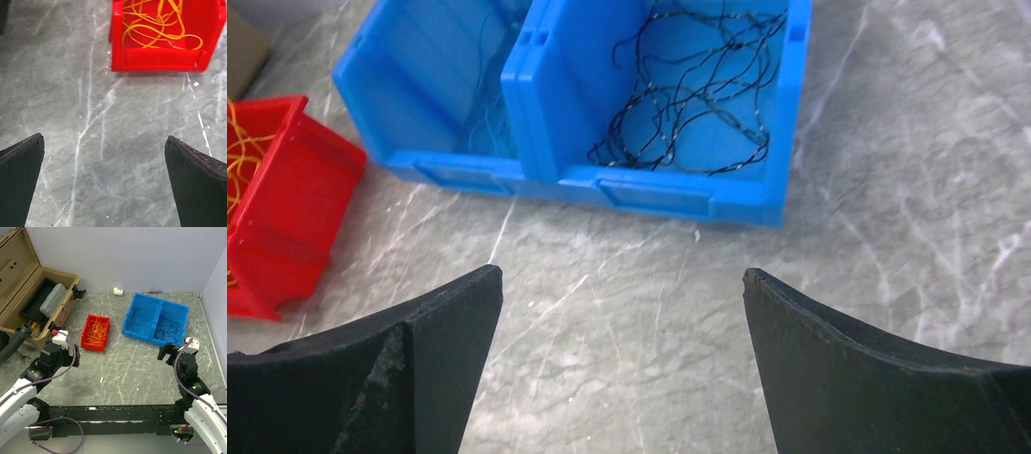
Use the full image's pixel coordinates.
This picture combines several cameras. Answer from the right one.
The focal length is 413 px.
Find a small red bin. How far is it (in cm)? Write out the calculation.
Location: (280, 203)
Edge pixels: (297, 96), (297, 298)
Apparent span = 298 − 96 = 202 px
Real span ≈ 16.8 cm
Depth = focal length × real span ÷ apparent span = 413 × 16.8 ÷ 202 = 34.3 cm
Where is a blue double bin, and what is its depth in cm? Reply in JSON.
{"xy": [673, 198], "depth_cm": 25.4}
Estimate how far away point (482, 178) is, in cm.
30.2
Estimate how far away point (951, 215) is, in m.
0.253
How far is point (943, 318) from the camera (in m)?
0.233
